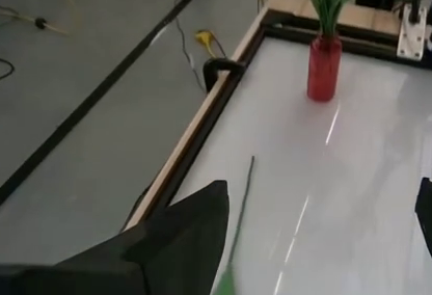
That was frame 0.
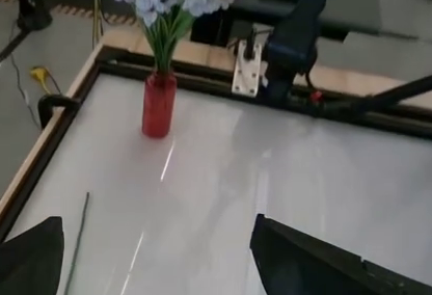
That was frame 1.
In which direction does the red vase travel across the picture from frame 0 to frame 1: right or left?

Left.

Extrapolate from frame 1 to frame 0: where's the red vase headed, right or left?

Right.

